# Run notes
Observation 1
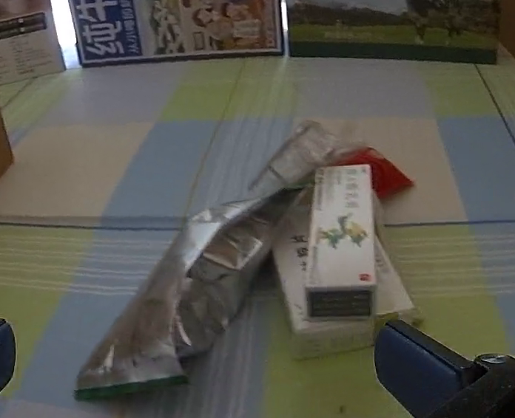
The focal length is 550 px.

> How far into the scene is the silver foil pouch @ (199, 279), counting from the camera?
307mm
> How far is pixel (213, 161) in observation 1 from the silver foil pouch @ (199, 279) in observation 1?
207mm
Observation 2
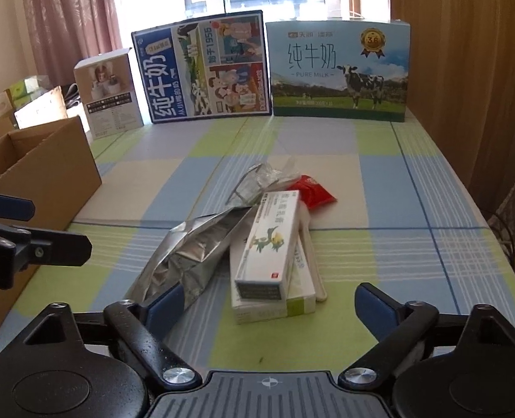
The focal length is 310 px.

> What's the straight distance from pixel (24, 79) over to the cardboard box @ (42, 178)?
1266mm
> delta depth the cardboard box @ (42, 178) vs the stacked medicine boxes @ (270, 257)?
92mm
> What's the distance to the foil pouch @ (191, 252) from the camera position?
281mm
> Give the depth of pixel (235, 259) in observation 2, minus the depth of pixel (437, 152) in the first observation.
-195mm
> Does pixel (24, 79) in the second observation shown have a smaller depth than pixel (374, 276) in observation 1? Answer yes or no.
no
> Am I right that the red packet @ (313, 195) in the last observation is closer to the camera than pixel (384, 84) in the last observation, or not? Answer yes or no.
yes
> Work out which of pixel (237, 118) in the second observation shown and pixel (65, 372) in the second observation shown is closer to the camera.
pixel (65, 372) in the second observation shown
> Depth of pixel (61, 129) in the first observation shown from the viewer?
568mm
